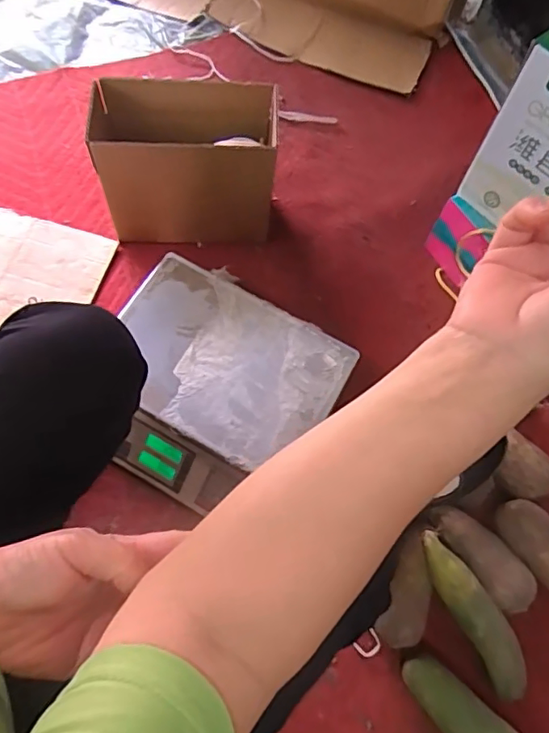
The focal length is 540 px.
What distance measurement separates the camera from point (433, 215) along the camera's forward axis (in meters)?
0.97

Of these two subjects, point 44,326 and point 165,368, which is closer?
point 44,326

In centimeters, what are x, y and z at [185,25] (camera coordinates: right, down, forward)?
(-20.5, -78.6, 119.5)

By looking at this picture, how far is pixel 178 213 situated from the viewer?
2.903 ft

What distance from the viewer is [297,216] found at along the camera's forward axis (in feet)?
3.34

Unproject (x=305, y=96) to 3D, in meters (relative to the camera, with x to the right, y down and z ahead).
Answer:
(0.068, -0.591, 1.141)

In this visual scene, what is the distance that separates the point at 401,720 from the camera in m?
0.72

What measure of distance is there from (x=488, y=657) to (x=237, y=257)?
72.8 centimetres

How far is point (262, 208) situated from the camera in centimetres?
89.0

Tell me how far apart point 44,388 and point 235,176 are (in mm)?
506

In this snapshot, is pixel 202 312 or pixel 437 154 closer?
pixel 202 312

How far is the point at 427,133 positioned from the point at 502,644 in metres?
0.90

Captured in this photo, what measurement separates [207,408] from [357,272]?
0.42 meters

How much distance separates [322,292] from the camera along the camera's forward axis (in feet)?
3.33

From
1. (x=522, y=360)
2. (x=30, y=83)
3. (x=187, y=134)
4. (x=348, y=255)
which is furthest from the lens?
(x=30, y=83)

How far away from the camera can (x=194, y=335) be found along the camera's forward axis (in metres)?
0.79

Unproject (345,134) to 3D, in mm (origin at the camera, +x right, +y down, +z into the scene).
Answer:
(147, -488, 1099)

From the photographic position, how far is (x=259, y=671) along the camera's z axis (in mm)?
246

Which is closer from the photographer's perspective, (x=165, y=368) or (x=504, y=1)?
(x=165, y=368)

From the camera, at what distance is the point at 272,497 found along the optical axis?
26.8 centimetres

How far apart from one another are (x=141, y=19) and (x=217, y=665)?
135.5 centimetres

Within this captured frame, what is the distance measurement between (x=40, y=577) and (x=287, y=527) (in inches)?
5.57

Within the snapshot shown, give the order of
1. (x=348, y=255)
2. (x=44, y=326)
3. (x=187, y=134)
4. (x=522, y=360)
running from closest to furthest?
1. (x=522, y=360)
2. (x=44, y=326)
3. (x=187, y=134)
4. (x=348, y=255)
